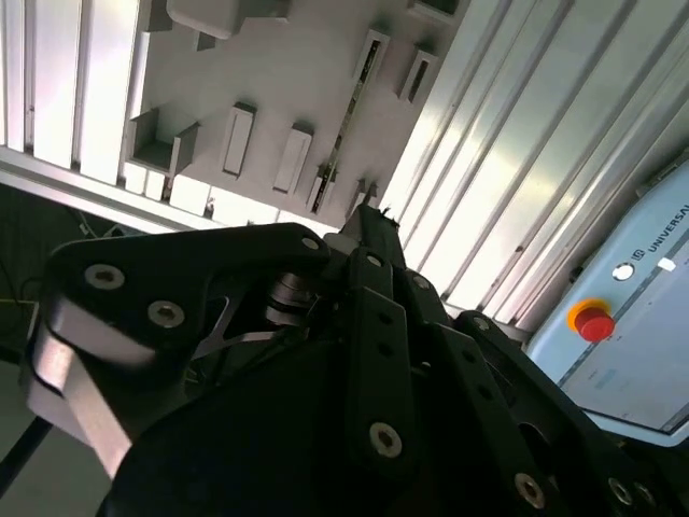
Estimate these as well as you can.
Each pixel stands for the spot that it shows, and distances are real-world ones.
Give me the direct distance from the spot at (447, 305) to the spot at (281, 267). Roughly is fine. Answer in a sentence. A string stretched from the spot at (447, 305) to the spot at (281, 267) would measure 346 mm.
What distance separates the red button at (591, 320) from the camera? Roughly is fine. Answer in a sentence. The red button at (591, 320) has a depth from the camera of 357 mm.
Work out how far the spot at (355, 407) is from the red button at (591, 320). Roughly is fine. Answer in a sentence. The red button at (591, 320) lies at a distance from the spot at (355, 407) of about 359 mm.
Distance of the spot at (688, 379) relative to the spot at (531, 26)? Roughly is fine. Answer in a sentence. The 3D distance between the spot at (531, 26) and the spot at (688, 379) comes to 378 mm.
